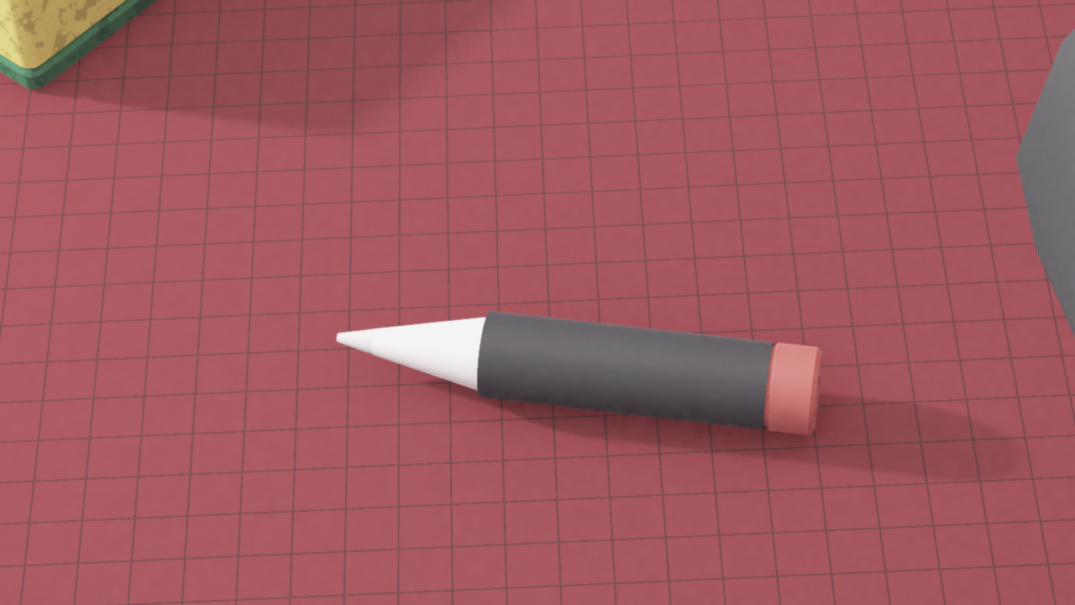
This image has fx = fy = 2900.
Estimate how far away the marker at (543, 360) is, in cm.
62.8
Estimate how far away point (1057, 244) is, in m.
0.391
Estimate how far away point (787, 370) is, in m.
0.604
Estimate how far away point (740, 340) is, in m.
0.611
